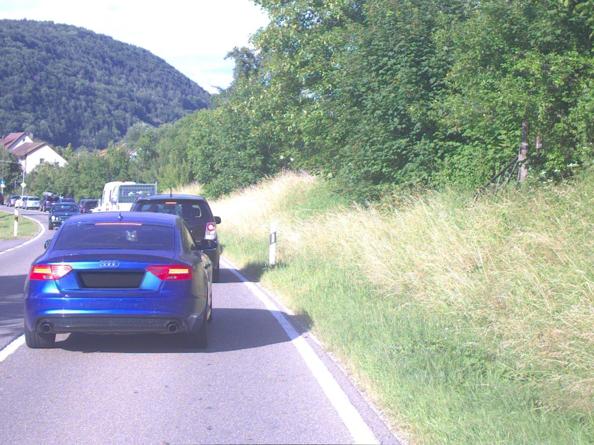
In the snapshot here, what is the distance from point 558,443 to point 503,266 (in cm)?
933

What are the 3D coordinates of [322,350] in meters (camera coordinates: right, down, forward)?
(0.26, 1.31, 13.05)

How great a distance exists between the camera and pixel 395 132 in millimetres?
39568

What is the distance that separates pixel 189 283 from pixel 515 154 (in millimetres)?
22015

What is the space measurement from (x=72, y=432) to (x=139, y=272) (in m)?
3.68

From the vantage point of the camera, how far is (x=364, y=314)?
582 inches

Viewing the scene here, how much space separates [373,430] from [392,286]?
991cm

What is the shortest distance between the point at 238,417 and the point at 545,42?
50.2ft

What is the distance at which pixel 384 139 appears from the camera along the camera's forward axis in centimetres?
3506

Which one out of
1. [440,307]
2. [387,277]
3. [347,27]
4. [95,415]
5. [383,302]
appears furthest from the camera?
[347,27]

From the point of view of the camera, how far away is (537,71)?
23.2m

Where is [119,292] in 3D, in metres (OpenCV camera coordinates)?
(-1.66, 0.65, 11.85)

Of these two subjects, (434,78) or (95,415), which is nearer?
(95,415)

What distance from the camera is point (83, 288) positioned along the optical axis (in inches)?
467

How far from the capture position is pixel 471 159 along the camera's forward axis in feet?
110

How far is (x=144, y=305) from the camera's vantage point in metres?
11.8

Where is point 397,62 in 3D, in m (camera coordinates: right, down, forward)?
(2.74, -4.32, 34.60)

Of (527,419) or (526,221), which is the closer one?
(527,419)

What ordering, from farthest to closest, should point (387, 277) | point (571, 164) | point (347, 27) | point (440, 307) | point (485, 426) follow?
point (347, 27), point (571, 164), point (387, 277), point (440, 307), point (485, 426)

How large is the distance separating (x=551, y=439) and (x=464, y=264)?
774 centimetres

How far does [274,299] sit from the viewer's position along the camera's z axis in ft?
64.1

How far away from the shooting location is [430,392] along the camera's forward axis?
9288 mm

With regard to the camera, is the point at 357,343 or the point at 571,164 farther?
the point at 571,164
